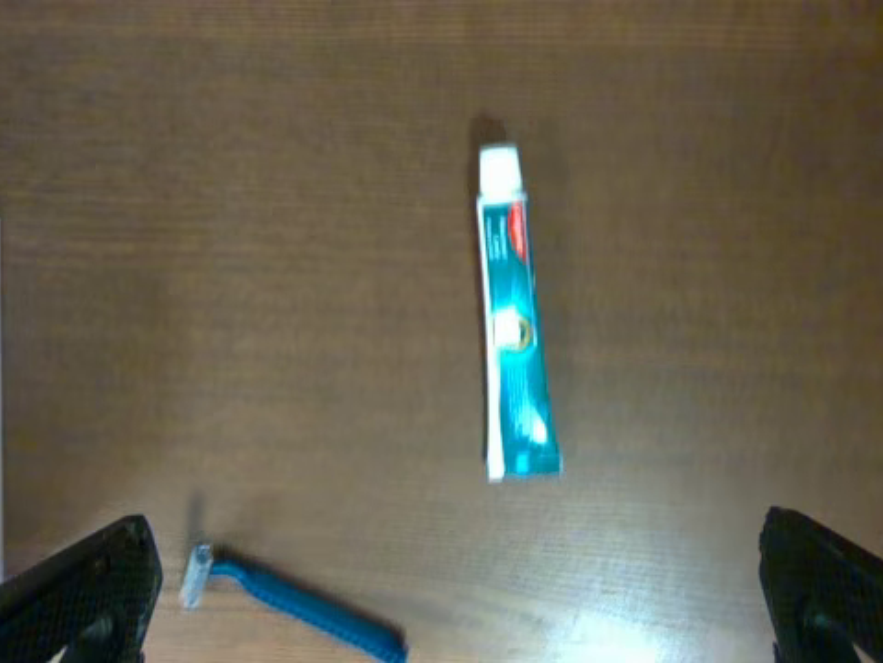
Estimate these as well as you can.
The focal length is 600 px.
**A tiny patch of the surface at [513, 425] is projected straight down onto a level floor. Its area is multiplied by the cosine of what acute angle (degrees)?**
12°

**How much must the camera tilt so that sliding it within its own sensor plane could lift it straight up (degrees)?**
84°

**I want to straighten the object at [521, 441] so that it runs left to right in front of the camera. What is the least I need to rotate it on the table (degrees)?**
87°

